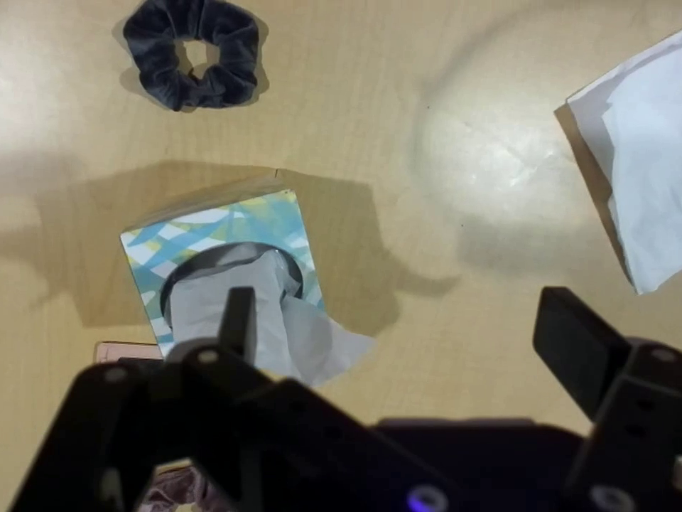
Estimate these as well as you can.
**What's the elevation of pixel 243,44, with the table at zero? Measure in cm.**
approx. 1.9 centimeters

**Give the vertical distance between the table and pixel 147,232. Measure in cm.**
approx. 13.0 centimeters

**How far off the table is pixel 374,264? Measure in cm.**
approx. 0.0 centimeters

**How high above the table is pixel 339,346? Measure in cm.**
approx. 18.9 centimeters

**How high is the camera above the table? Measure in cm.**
approx. 44.9 centimeters

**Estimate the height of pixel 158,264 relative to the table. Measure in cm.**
approx. 13.1 centimeters

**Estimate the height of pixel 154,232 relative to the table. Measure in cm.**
approx. 13.0 centimeters

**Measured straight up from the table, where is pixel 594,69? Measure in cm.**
approx. 0.0 centimeters

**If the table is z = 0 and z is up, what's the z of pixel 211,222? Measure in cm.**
approx. 13.0 centimeters

